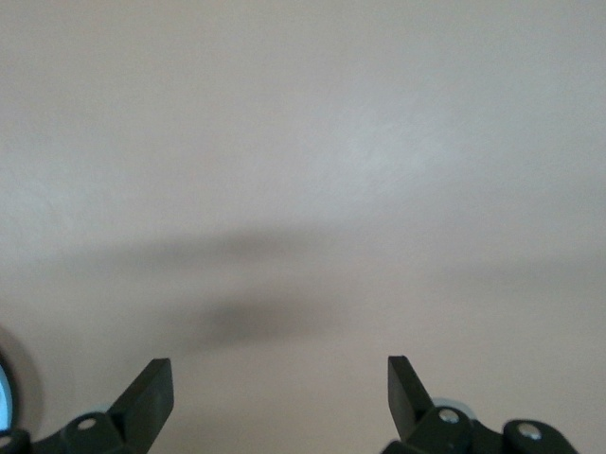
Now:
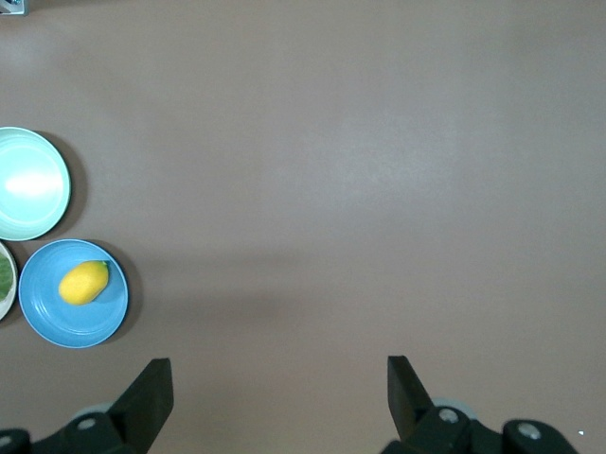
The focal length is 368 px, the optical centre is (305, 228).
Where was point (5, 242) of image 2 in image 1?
out of view
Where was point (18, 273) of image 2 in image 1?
out of view
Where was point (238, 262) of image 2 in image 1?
[190, 327]
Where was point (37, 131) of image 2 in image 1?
out of view
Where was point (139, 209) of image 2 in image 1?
[11, 252]
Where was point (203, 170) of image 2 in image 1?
[112, 175]
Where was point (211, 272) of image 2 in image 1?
[147, 348]
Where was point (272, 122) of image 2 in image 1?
[223, 78]
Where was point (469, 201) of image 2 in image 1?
[583, 187]
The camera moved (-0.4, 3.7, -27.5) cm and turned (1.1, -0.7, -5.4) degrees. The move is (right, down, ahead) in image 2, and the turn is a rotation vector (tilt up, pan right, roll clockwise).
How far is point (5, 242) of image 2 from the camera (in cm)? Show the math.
In image 1: out of view, so can't triangulate
Depth: about 67.0 cm
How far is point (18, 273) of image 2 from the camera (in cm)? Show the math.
In image 1: out of view, so can't triangulate
Depth: about 67.4 cm
